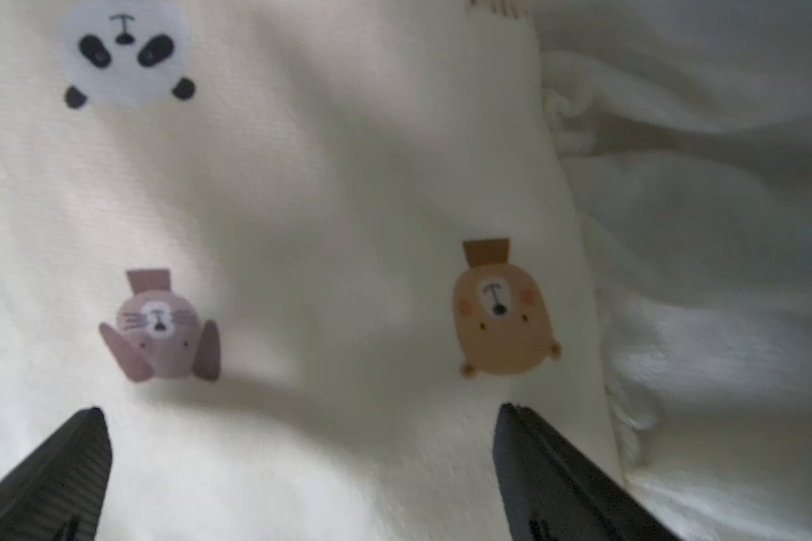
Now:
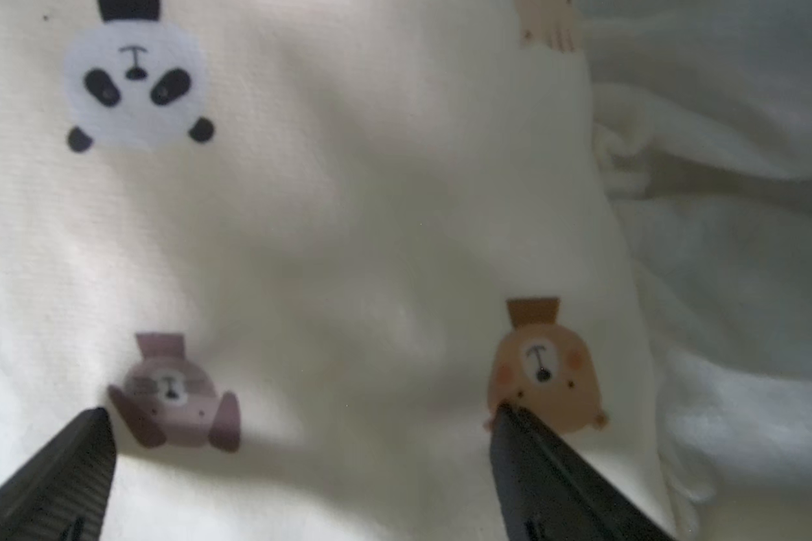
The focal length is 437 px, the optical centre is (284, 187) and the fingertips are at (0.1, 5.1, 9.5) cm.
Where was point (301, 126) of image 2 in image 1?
[272, 84]
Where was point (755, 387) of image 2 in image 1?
[691, 324]
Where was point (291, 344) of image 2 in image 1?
[270, 281]
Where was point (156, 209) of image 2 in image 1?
[143, 158]
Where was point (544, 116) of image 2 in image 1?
[493, 76]
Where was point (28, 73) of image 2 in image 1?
[29, 39]
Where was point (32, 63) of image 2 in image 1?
[32, 31]
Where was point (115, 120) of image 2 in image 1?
[107, 80]
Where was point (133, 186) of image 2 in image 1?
[123, 138]
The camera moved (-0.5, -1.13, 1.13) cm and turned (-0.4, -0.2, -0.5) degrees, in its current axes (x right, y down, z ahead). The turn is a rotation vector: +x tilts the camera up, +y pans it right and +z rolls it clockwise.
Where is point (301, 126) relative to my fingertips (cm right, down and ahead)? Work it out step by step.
Same point in image 1: (272, 84)
Lens distortion: small
Corrected for the turn = (272, 84) rotated by (0.4, 0.2, 0.5) degrees = (274, 81)
Disparity in y = 81 - 126 = -45 px
Pixels from centre = 81 - 187 = -106 px
Depth = (focal length · move down - pixels from centre · move ahead) / disparity = (437 · (-1.13) - (-106) · 1.13) / (-45) = (-493.81 - (-119.78)) / (-45) = -374.03 / (-45) = 8.3 cm
Right of the camera = (x - centre x) · depth / focal length = (301 - 284) · 8.3 / 437 = 0.3 cm
Down from the camera = (y - centre y) · depth / focal length = (126 - 187) · 8.3 / 437 = -1.2 cm
Offset = (right, down, depth) - fingertips = (0.3, -1.2, 8.3) - (0.1, 5.1, 9.5) = (0.2, -6.3, -1.2) cm
Between the fingers? no
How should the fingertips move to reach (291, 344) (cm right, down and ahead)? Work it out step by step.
Same point in image 1: (270, 281)
Lens distortion: small
Corrected for the turn = (270, 281) rotated by (0.4, 0.2, 0.5) degrees = (271, 278)
Disparity in y = 278 - 344 = -66 px
Pixels from centre = 278 - 187 = 91 px
Depth = (focal length · move down - pixels from centre · move ahead) / disparity = (437 · (-1.13) - 91 · 1.13) / (-66) = (-493.81 - 102.83) / (-66) = -596.64 / (-66) = 9.0 cm
Right of the camera ≈ 0.1 cm
Down from the camera ≈ 3.0 cm
Offset = (right, down, depth) - fingertips = (0.1, 3.0, 9.0) - (0.1, 5.1, 9.5) = (0.0, -2.1, -0.5) cm
Between the fingers? no
